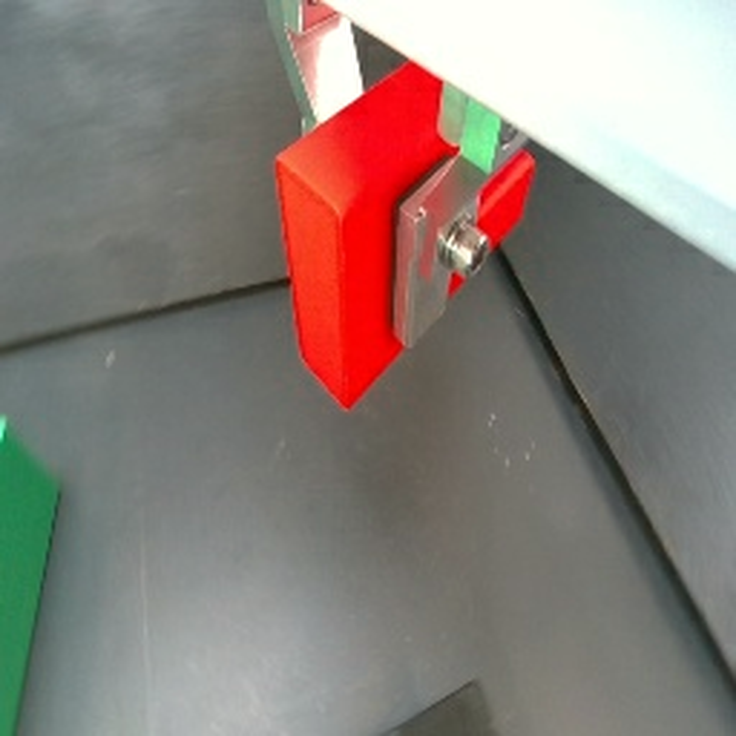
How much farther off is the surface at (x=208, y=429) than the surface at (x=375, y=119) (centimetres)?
14.2 centimeters

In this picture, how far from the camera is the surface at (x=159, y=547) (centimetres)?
22.2 centimeters

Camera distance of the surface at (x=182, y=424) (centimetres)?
25.4 centimeters

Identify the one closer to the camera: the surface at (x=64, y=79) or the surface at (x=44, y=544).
the surface at (x=44, y=544)

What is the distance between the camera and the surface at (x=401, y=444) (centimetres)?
25.4 centimeters

